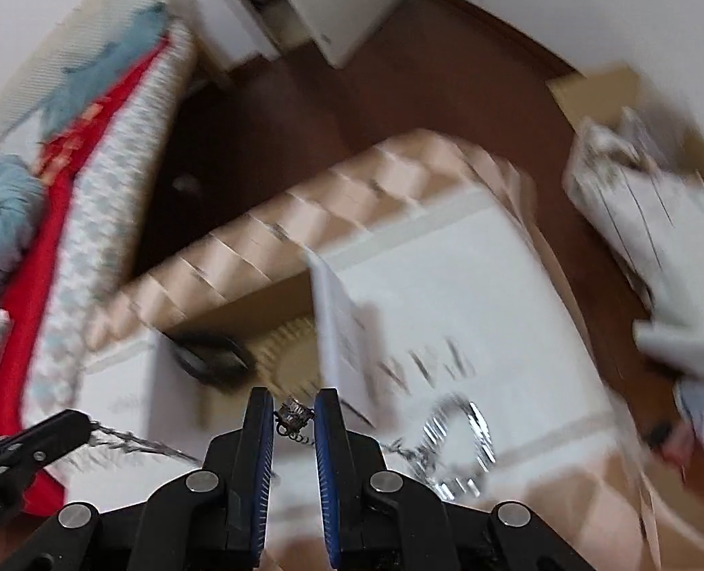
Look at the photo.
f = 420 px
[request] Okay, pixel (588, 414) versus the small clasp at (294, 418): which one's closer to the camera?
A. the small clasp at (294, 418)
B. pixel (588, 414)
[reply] A
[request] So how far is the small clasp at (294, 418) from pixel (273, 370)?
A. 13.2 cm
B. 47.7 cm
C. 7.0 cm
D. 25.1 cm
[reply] D
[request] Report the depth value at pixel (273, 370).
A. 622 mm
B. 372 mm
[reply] B
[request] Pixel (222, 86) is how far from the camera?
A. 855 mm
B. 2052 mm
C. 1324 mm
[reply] B
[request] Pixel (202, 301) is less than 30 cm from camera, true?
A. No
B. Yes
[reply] A
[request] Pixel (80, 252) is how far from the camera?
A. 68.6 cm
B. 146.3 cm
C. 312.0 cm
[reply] A
